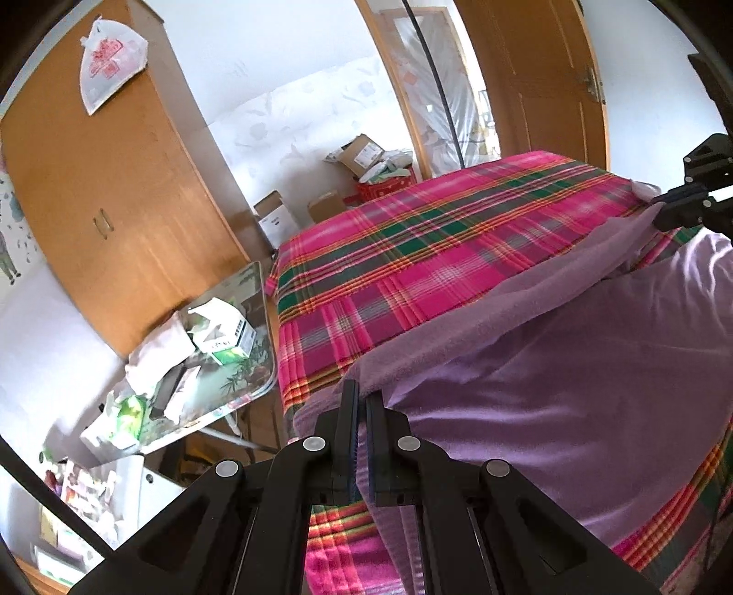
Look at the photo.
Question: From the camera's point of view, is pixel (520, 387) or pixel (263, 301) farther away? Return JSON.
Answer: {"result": "pixel (263, 301)"}

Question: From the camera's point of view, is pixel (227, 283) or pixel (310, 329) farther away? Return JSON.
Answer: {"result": "pixel (227, 283)"}

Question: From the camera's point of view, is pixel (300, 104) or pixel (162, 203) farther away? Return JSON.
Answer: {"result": "pixel (300, 104)"}

